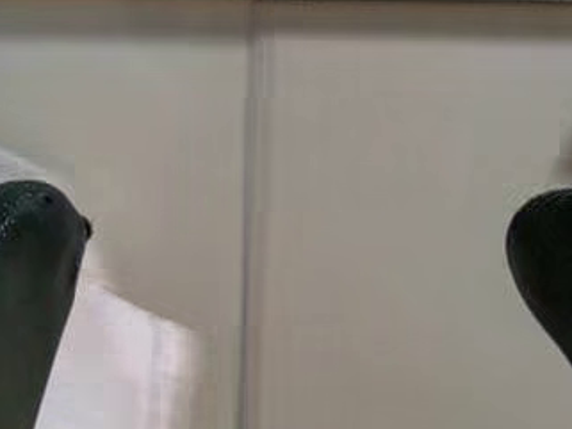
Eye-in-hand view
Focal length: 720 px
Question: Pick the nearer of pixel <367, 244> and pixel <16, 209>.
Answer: pixel <16, 209>

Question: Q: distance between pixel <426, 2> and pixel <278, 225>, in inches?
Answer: 5.7

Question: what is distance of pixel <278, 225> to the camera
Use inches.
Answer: 16.1

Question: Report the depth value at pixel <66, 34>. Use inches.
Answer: 13.3

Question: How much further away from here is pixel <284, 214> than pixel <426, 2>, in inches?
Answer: 2.5

